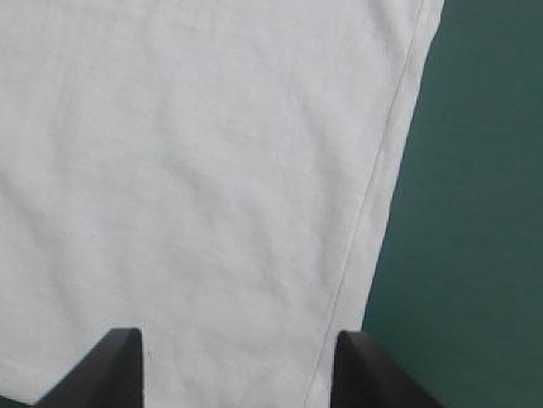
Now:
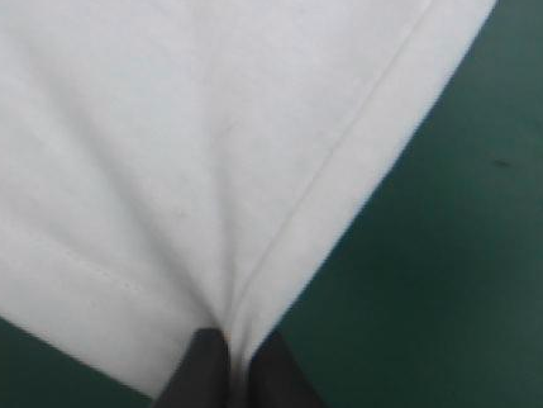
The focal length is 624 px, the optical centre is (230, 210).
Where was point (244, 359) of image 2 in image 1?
on the gripper
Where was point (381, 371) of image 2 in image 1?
out of view
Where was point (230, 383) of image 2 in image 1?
on the gripper
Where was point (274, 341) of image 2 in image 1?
on the gripper
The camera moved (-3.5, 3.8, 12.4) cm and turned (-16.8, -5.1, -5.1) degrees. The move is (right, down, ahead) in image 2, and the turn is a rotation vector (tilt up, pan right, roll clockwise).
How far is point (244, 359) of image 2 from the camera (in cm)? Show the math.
Same point in image 1: it moves with the camera, so can't triangulate
Depth by eye ≈ 10.6 cm
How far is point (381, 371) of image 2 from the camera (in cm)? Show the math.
Same point in image 1: out of view, so can't triangulate
Depth by eye ≈ 20.2 cm
